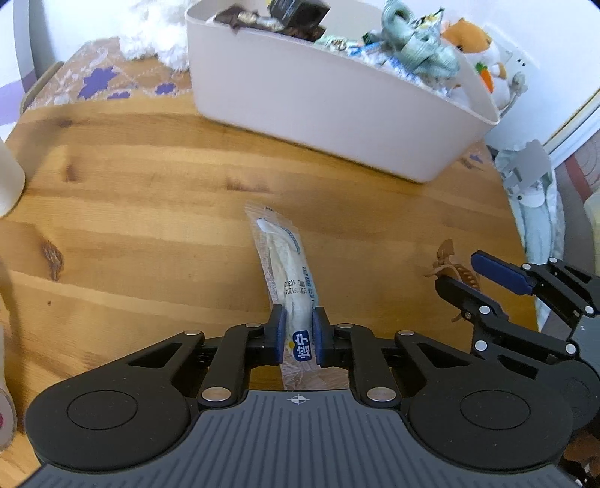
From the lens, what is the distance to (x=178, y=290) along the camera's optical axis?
7.40 inches

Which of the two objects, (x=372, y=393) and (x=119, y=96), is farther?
(x=119, y=96)

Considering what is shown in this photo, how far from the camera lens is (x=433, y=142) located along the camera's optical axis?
225 mm

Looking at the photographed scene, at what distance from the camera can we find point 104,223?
193mm

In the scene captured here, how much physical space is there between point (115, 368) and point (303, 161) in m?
0.24

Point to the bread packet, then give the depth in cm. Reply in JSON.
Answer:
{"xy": [289, 278], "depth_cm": 13.8}

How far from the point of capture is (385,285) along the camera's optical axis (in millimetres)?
230

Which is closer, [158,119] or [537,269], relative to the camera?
[537,269]

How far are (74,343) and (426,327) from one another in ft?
0.95

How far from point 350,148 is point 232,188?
0.384 ft

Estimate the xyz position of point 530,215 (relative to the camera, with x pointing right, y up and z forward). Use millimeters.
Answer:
(476, 65, 429)

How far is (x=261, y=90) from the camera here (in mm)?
217

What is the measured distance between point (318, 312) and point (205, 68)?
0.701 ft

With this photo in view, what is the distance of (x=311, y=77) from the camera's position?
0.651 feet

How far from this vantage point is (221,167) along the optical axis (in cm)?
23.8

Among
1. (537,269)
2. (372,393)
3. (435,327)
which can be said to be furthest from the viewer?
(435,327)

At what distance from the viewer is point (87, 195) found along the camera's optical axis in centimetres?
19.9

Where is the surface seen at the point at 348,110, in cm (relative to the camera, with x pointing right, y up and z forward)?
(4.2, 11.8, 21.9)
